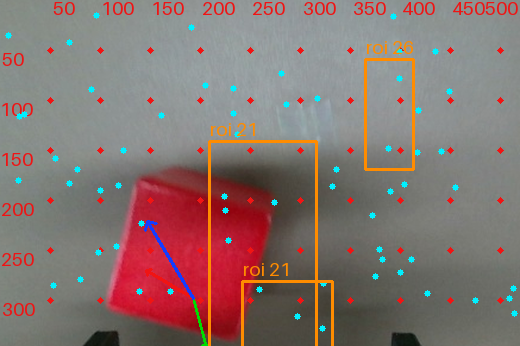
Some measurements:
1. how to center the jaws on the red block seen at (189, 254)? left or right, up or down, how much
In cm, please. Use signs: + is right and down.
(-2.3, -3.3)
